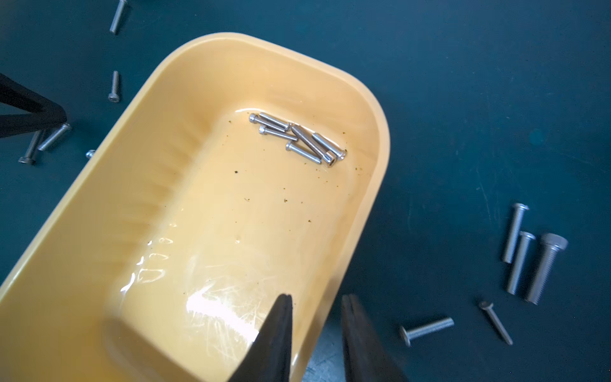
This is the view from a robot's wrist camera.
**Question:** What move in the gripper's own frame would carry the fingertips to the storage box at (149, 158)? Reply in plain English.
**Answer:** Move 0.119 metres left, 0.036 metres up and 0.088 metres forward.

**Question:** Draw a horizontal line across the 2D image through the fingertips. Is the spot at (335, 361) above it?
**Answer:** No.

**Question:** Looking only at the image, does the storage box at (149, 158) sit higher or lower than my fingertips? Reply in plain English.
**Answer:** The storage box at (149, 158) is higher in the image.

